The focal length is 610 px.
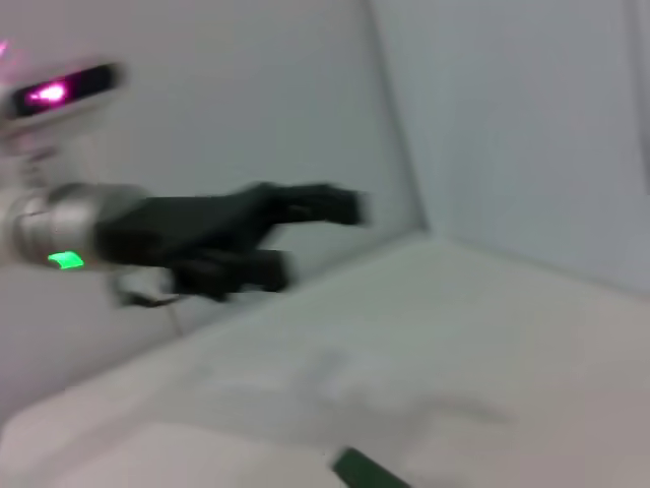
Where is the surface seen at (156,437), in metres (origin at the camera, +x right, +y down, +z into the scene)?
(-0.156, 0.171, 0.552)

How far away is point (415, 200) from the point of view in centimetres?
85.7

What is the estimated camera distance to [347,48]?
777 millimetres

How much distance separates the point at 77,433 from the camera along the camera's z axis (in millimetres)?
600

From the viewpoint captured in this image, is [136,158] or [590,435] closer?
[590,435]

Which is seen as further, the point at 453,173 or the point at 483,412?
the point at 453,173

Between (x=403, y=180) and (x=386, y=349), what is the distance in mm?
349

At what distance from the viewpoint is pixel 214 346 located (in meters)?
0.69

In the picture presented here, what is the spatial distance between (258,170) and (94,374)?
30.8 centimetres

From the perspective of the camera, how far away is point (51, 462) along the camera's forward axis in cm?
56.5

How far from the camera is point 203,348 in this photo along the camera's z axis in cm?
69.2

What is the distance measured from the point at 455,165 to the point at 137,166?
1.206ft

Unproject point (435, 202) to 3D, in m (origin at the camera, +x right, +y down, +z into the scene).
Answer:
(0.133, -0.055, 0.790)

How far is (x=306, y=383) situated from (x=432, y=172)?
33.5 cm

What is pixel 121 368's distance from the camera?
705 mm

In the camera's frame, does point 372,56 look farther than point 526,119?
Yes

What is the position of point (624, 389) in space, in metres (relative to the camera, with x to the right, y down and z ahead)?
(0.202, 0.100, 0.430)

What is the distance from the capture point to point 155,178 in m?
0.73

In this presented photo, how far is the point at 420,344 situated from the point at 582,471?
20.4 cm

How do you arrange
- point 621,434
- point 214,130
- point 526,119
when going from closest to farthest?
1. point 621,434
2. point 526,119
3. point 214,130

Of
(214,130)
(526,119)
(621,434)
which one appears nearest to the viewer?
(621,434)

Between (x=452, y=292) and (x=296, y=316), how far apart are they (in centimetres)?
17.9

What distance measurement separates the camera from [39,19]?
25.01 inches
